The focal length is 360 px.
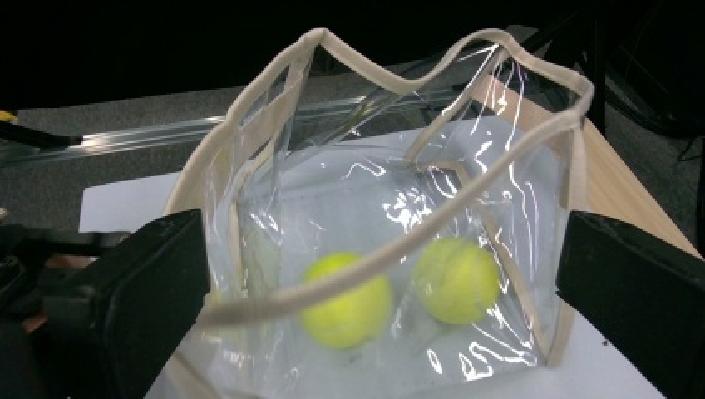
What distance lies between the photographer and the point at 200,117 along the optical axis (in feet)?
4.254

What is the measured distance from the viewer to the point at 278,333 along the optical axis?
301 mm

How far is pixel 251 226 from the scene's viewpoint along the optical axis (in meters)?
0.350

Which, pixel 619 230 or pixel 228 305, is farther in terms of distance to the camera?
pixel 228 305

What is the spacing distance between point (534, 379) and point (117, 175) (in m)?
1.284

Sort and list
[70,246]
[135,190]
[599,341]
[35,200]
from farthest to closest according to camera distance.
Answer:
[35,200] → [135,190] → [599,341] → [70,246]

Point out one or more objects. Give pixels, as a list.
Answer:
- clear bag (391,208)

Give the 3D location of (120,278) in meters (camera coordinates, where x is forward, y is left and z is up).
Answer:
(0.057, 0.037, -0.013)

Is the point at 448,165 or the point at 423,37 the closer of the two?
the point at 448,165

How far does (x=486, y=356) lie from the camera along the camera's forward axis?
0.292m

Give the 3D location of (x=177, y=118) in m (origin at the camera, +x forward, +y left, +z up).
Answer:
(1.294, 0.628, 0.288)

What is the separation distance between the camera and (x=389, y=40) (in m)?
1.295

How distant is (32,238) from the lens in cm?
19.8

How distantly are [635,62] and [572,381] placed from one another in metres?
1.411

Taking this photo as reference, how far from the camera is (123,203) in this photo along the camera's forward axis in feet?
1.177

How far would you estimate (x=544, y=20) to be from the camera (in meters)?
1.355

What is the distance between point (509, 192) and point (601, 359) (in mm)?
157
